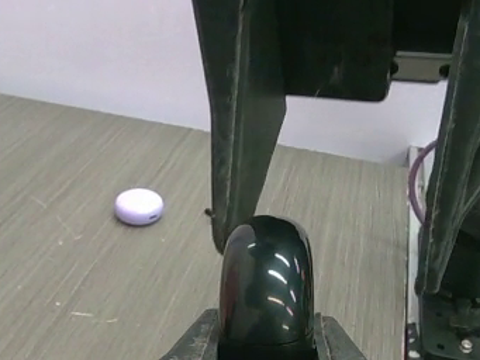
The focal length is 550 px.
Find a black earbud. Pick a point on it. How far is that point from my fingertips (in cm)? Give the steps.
Where the fingertips would meet: at (263, 323), depth ~ 14.9 cm
Black earbud: at (266, 349), depth ~ 11.5 cm
Ahead = object depth - fingertip depth = 11.5 - 14.9 = -3.4 cm
Right of the fingertips ~ 0.1 cm
Down from the fingertips ~ 0.1 cm
Straight-line distance = sqrt(ahead**2 + right**2 + down**2) = sqrt((-3.4)**2 + 0.1**2 + 0.1**2) = 3.4 cm
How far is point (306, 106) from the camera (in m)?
0.756
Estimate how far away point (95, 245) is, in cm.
52.8
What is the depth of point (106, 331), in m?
0.441
